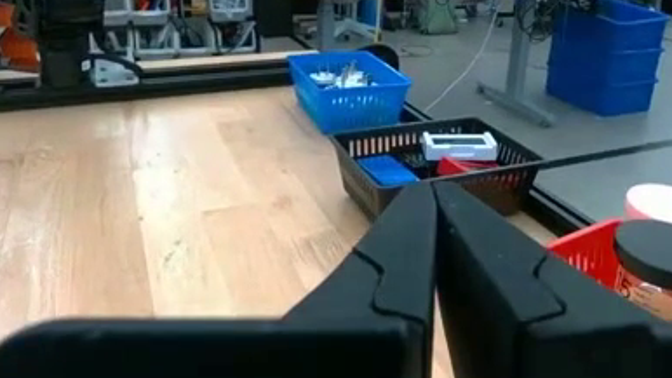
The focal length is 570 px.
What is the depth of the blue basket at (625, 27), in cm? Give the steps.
Real size ≈ 57.0 cm
Edges: (558, 14), (662, 35)
Size in pixels = √((662 - 558)² + (35 - 14)²) = 106 px
Distance = focal length · real size / size in pixels = 570 · 57.0 / 106 = 306.5 cm
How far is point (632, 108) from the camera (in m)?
3.286
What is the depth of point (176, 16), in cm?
236.8
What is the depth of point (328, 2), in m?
2.841
